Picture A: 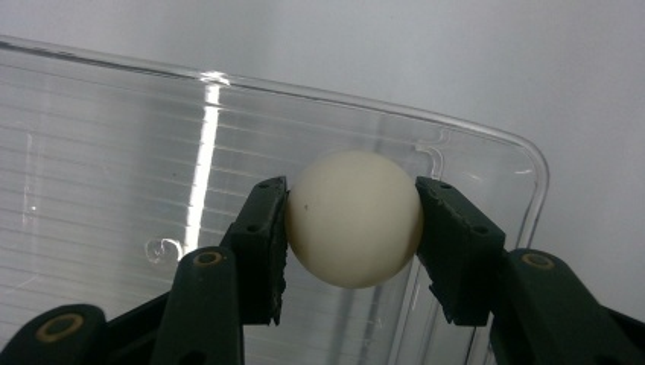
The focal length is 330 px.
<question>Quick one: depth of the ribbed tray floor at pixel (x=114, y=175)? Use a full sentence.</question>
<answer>The estimated depth of the ribbed tray floor at pixel (x=114, y=175) from the camera is 0.164 metres.</answer>
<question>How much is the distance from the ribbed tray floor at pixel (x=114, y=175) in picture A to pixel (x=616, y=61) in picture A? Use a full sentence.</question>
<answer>Between the ribbed tray floor at pixel (x=114, y=175) in picture A and pixel (x=616, y=61) in picture A, the distance is 0.243 metres.</answer>
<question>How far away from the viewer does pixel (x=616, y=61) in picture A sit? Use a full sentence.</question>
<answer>The camera is separated from pixel (x=616, y=61) in picture A by 0.148 metres.</answer>
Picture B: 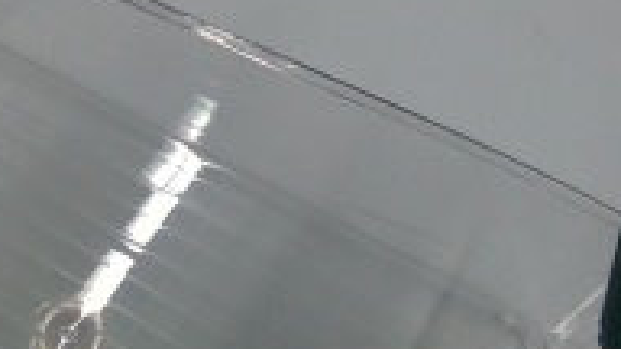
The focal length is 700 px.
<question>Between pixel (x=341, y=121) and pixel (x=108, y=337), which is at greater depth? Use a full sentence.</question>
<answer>Depth comparison of pixel (x=341, y=121) and pixel (x=108, y=337): the farther is pixel (x=341, y=121).</answer>
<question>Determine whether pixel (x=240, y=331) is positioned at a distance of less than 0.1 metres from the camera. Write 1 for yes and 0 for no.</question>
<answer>0</answer>
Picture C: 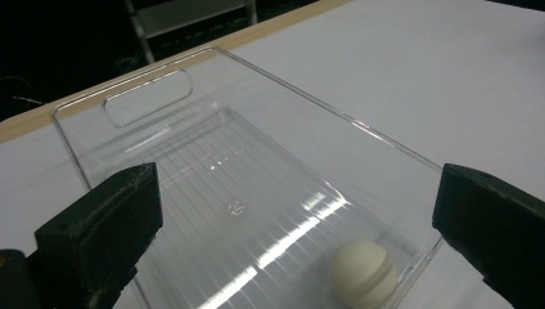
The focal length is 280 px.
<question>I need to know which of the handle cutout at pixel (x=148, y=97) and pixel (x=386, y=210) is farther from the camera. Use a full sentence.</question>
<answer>Measured from the camera, the farther of the handle cutout at pixel (x=148, y=97) and pixel (x=386, y=210) is the handle cutout at pixel (x=148, y=97).</answer>
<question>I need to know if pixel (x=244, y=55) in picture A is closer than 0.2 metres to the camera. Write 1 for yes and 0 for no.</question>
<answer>1</answer>
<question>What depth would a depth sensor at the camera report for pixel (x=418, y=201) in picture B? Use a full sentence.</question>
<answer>Pixel (x=418, y=201) in picture B lies at roughly 0.241 metres from the camera.</answer>
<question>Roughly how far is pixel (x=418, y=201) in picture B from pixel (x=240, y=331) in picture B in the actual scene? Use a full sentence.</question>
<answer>Measured in 3D, the distance from pixel (x=418, y=201) in picture B to pixel (x=240, y=331) in picture B is 0.073 metres.</answer>
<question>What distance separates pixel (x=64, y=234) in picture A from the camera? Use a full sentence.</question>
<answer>The depth of pixel (x=64, y=234) in picture A is 0.170 metres.</answer>
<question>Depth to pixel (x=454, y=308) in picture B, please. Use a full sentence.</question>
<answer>The distance between the lens and pixel (x=454, y=308) in picture B is 0.227 metres.</answer>
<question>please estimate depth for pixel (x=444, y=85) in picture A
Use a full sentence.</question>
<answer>In camera coordinates, pixel (x=444, y=85) in picture A has a depth of 0.152 metres.</answer>
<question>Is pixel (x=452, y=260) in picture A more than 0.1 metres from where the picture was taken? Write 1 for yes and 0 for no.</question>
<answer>0</answer>
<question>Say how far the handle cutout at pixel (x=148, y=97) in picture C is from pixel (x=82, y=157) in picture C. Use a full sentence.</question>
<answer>The vector from the handle cutout at pixel (x=148, y=97) in picture C to pixel (x=82, y=157) in picture C has a length of 0.113 metres.</answer>
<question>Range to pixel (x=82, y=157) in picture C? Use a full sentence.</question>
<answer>The depth of pixel (x=82, y=157) in picture C is 0.290 metres.</answer>
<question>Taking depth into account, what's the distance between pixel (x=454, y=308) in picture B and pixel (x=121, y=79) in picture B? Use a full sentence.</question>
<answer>The direct distance between pixel (x=454, y=308) in picture B and pixel (x=121, y=79) in picture B works out to 0.142 metres.</answer>
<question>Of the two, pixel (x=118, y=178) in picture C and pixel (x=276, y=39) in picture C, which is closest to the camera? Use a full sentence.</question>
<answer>Looking at pixel (x=118, y=178) in picture C and pixel (x=276, y=39) in picture C, the camera sits closer to pixel (x=118, y=178) in picture C.</answer>
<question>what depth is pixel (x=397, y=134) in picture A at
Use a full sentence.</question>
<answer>The distance from the camera to pixel (x=397, y=134) in picture A comes out to 0.156 metres.</answer>
